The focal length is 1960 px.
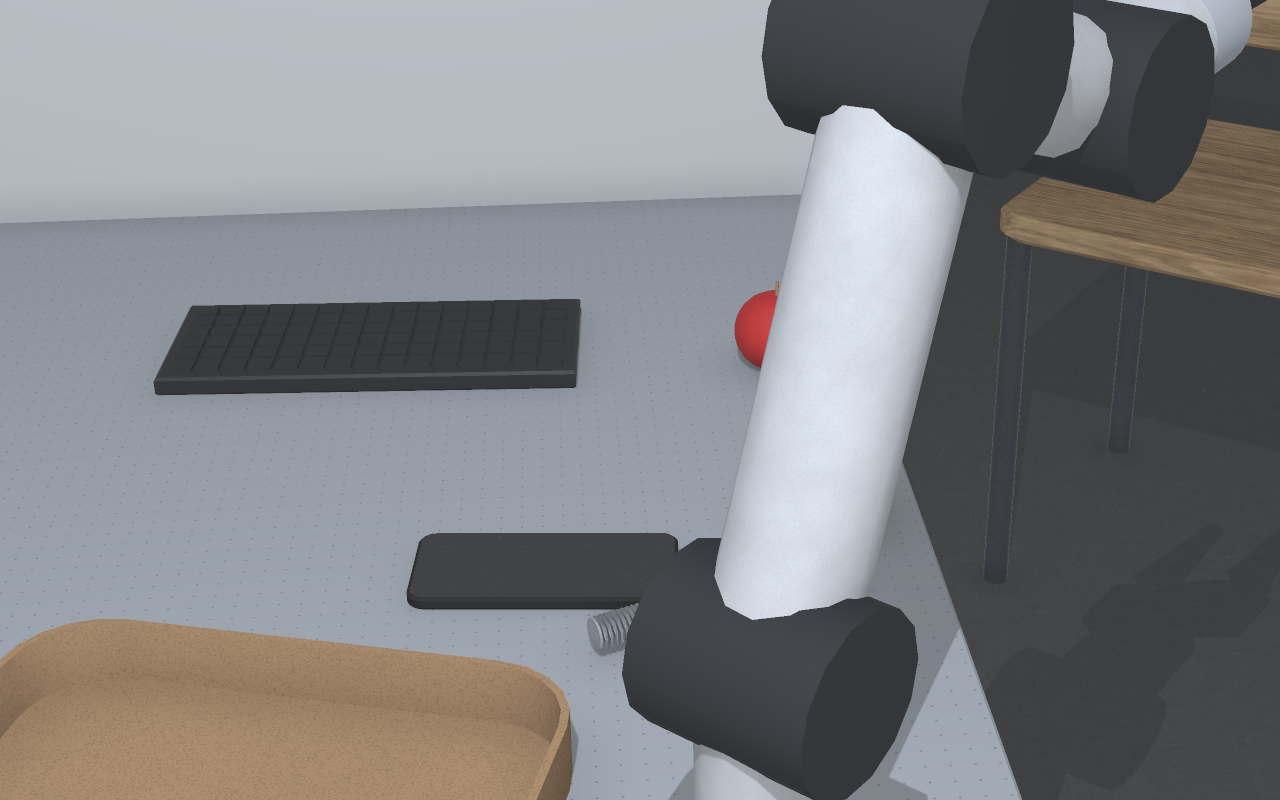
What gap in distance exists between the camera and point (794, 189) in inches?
68.43

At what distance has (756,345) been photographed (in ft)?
4.581

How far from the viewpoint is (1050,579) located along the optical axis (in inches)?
90.71

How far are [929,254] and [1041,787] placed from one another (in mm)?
1318

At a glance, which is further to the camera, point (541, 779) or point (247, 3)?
point (247, 3)

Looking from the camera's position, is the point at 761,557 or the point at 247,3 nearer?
the point at 761,557

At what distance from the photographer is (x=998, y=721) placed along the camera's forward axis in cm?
205.8

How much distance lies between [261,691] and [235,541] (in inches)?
6.85

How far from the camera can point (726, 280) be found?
157.2 centimetres

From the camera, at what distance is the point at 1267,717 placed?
2.056 m

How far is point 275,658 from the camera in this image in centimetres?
105.7

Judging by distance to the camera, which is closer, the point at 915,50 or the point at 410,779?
the point at 915,50

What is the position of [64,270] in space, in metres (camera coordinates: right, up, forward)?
(-0.474, 0.107, 1.617)

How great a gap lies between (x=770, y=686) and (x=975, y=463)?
6.042 feet

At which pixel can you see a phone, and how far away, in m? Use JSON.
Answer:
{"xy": [536, 570], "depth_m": 1.169}

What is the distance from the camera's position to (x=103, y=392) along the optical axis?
1.413 m

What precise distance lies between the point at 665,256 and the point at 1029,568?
0.892 meters

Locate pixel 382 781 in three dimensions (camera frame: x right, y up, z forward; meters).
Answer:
(-0.131, -0.194, 1.000)
